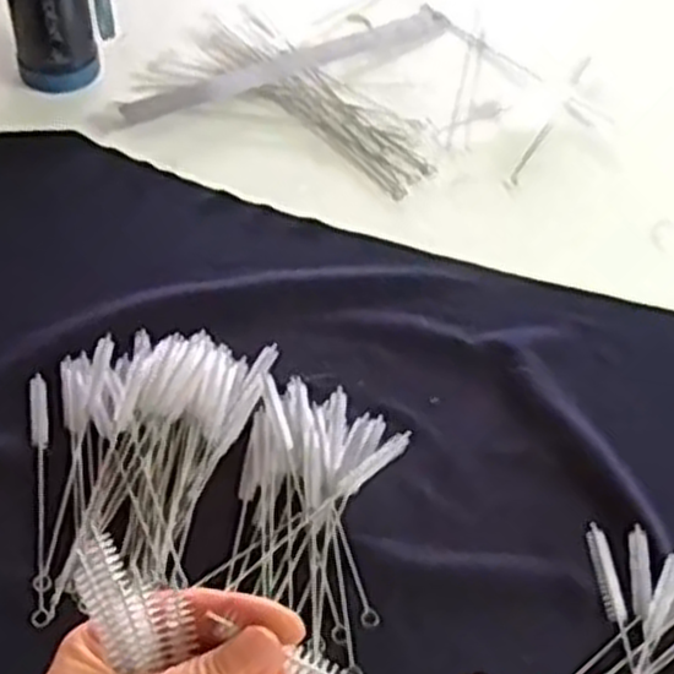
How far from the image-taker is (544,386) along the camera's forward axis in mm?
649

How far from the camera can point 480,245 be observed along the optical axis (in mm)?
745

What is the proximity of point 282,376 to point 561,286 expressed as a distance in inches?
9.17

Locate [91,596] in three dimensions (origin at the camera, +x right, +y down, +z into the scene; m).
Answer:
(-0.079, 0.083, 0.288)

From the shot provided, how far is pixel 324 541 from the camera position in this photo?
1.784 ft

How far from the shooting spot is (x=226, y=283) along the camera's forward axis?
26.48 inches

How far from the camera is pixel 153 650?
0.296 m

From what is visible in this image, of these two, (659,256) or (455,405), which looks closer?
(455,405)

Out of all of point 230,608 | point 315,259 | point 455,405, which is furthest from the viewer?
point 315,259

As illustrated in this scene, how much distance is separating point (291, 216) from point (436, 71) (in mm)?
212

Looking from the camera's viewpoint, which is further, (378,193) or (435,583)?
(378,193)

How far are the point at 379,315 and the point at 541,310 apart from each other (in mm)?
118

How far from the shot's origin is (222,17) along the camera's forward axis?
0.896 m

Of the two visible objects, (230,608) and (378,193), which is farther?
(378,193)

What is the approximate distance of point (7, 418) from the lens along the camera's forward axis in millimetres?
587

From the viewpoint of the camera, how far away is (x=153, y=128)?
0.788 metres

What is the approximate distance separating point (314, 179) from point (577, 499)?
1.066ft

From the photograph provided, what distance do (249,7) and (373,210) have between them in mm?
275

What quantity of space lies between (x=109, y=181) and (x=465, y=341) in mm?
301

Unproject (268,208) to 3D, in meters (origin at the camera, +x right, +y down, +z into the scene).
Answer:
(-0.054, -0.094, 0.742)

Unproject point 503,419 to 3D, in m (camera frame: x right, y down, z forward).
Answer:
(0.108, 0.057, 0.631)

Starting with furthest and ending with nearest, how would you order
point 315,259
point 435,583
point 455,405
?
point 315,259
point 455,405
point 435,583

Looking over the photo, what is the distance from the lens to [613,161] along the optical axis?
79.8 centimetres
